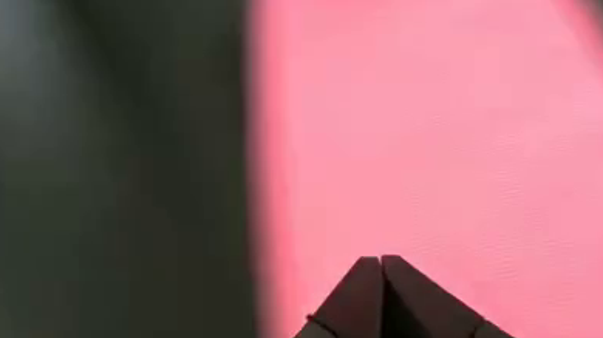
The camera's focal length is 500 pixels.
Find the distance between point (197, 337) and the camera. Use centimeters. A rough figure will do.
18 cm

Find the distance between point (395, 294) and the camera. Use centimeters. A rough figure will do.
8 cm

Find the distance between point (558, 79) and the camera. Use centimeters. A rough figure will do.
21 cm

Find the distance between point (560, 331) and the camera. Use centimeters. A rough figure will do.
16 cm

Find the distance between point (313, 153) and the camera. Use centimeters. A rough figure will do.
21 cm

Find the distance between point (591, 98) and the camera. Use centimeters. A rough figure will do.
21 cm

